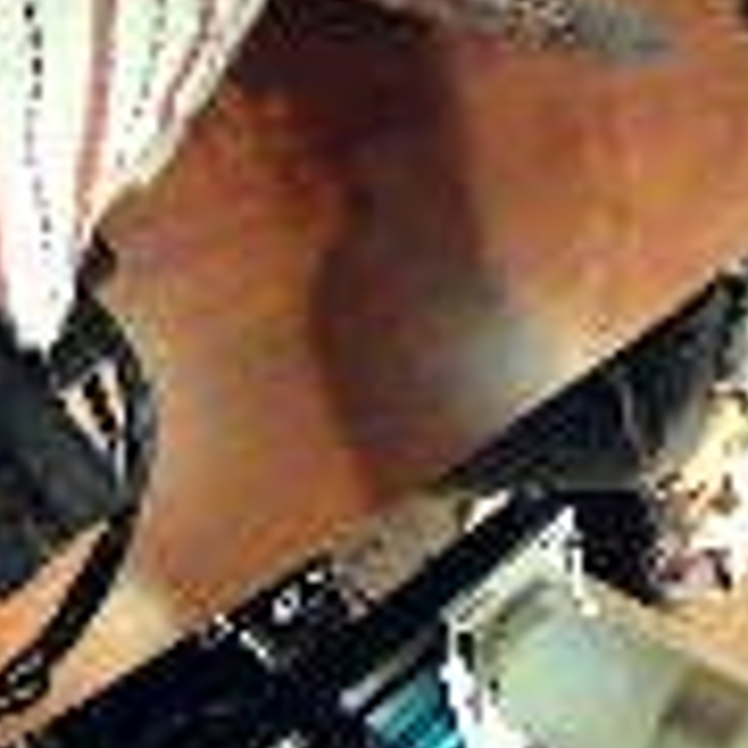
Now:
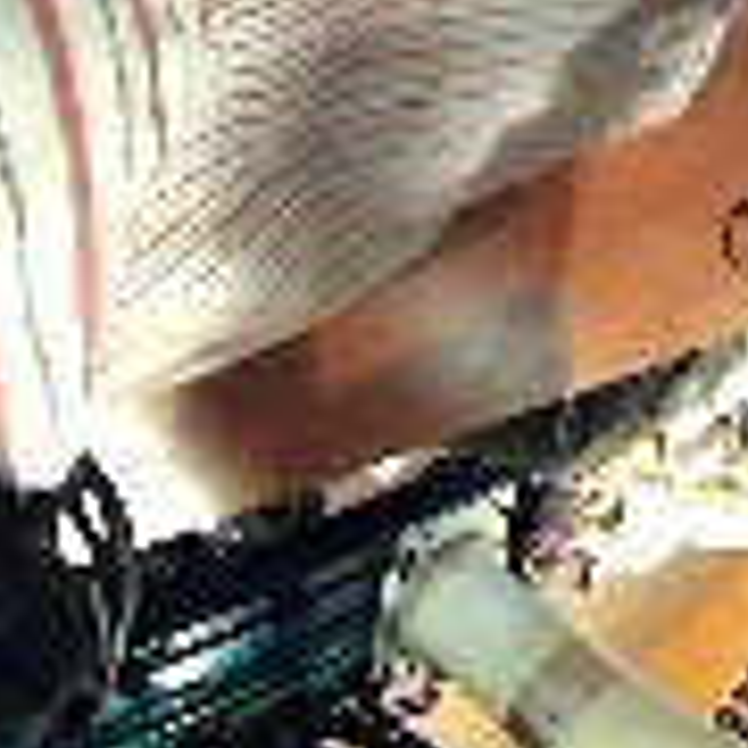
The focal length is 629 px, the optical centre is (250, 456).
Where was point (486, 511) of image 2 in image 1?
[541, 553]
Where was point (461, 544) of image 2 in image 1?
[529, 597]
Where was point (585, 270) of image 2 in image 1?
[516, 227]
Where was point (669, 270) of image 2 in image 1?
[636, 193]
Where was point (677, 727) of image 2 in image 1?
out of view
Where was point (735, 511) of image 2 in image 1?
out of view
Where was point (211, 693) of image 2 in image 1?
out of view
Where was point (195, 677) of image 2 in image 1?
out of view
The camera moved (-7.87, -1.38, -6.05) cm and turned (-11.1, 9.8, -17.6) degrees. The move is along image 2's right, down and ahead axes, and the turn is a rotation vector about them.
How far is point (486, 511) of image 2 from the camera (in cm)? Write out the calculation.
Match in image 1: (541, 553)
Lens distortion: too large to triangulate
Depth ≈ 48.1 cm
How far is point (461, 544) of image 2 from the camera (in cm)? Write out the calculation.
Match in image 1: (529, 597)
Lens distortion: too large to triangulate
Depth ≈ 47.6 cm
